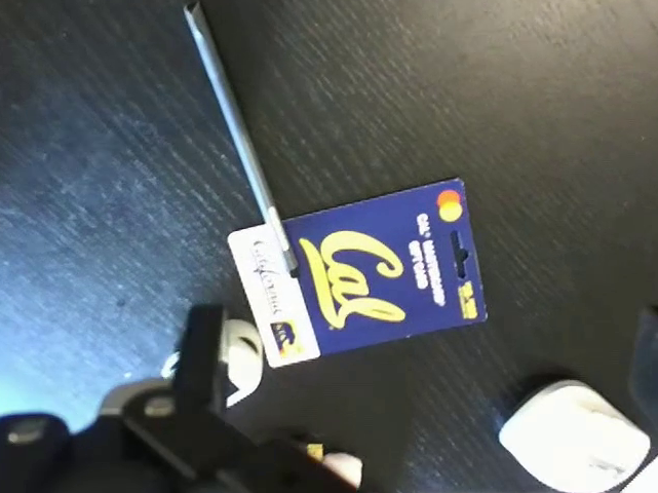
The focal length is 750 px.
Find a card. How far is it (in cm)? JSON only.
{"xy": [388, 285], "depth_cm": 44.1}
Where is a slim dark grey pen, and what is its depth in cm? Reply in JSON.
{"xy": [201, 33], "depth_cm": 37.8}
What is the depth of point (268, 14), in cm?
37.5
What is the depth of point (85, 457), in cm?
11.1
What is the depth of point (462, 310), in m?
0.449
